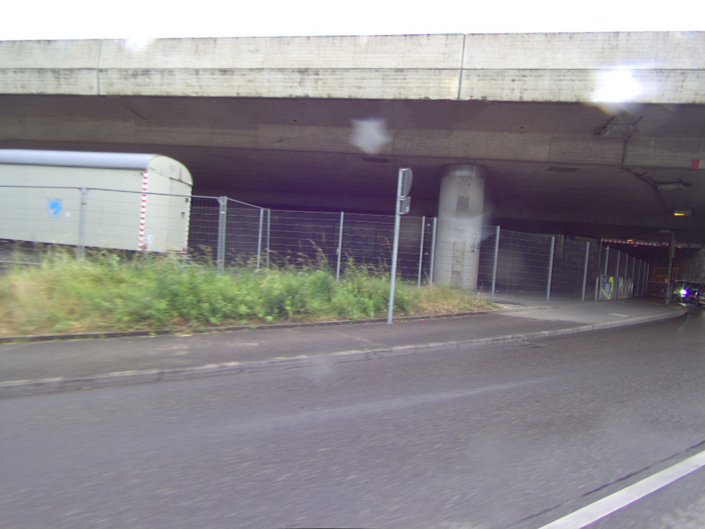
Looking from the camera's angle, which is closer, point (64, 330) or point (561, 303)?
point (64, 330)

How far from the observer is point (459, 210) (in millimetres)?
15579

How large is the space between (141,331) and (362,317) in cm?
428

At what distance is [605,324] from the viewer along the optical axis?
11.4 metres

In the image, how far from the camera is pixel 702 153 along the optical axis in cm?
1376

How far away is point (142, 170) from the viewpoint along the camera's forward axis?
10.4 meters

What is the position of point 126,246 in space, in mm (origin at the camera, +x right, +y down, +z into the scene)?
(-4900, -382, 9123)

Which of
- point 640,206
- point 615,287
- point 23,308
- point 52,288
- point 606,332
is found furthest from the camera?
point 640,206

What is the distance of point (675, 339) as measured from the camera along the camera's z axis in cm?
946

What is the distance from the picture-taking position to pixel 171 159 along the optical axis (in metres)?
11.6

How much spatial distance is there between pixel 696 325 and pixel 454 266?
22.1 ft

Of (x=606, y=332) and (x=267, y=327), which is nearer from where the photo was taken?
(x=267, y=327)

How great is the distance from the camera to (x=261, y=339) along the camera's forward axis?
6.87 m

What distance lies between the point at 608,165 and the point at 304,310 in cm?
1180

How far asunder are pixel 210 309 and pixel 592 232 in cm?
3659

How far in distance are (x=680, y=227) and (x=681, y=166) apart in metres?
18.6

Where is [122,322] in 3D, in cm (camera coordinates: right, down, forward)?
(-369, 90, 673)

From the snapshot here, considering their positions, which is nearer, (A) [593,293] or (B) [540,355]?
(B) [540,355]

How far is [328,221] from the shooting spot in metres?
38.3

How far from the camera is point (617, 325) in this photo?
1152cm

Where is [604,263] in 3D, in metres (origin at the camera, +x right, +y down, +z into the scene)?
(10.64, -0.02, 18.99)

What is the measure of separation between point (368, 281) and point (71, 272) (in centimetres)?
604

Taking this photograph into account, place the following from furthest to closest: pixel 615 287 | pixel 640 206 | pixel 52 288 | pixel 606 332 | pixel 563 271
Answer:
pixel 563 271, pixel 640 206, pixel 615 287, pixel 606 332, pixel 52 288
